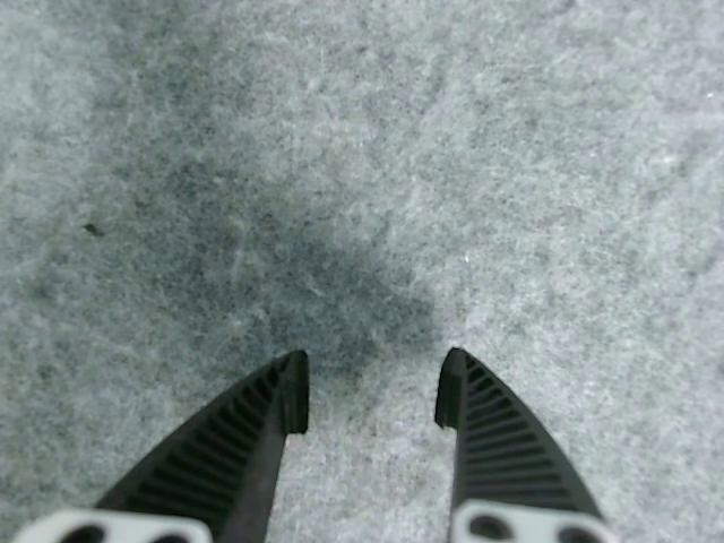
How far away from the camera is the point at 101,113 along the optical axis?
137mm

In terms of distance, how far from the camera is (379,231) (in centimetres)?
13.9

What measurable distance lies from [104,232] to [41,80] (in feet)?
0.148

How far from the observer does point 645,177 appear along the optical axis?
5.52 inches

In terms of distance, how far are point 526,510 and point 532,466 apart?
1.2 cm

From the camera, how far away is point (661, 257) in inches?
5.52

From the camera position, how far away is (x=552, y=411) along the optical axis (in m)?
0.137

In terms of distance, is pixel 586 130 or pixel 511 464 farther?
pixel 586 130

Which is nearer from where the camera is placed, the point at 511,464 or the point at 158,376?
the point at 511,464

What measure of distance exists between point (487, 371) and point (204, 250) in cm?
7.9

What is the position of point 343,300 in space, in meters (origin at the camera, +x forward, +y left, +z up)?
(0.137, 0.007, -0.008)

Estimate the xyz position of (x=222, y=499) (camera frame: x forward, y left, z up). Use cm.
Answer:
(8.2, 2.4, -3.6)

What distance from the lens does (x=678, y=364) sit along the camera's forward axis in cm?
13.8

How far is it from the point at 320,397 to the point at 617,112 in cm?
11.1

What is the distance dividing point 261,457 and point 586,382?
8.9 centimetres

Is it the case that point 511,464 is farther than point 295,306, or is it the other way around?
point 295,306

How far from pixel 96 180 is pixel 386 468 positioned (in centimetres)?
10.9

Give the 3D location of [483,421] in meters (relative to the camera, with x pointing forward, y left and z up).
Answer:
(0.098, -0.022, -0.029)

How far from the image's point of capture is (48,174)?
136 millimetres

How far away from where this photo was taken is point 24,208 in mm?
136

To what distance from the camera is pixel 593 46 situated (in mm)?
140
